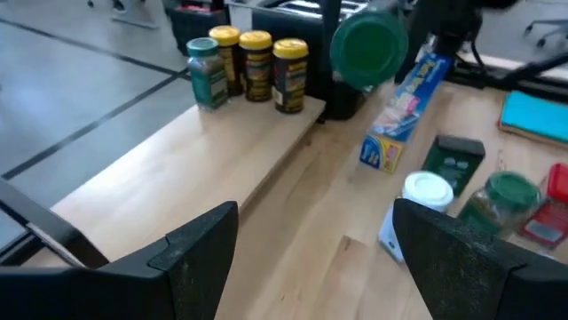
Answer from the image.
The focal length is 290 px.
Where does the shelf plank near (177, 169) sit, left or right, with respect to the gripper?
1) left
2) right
1
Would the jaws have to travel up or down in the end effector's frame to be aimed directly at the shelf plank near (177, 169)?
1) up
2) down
2
